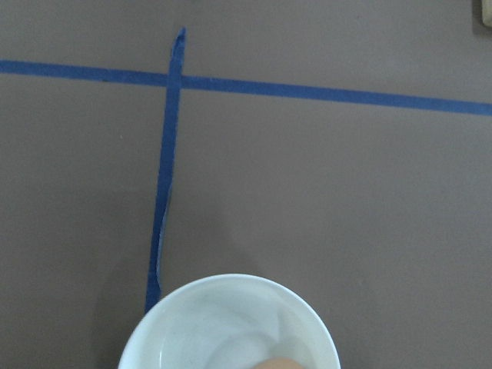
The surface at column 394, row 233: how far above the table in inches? 0.0 inches
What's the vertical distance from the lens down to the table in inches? 9.7 inches
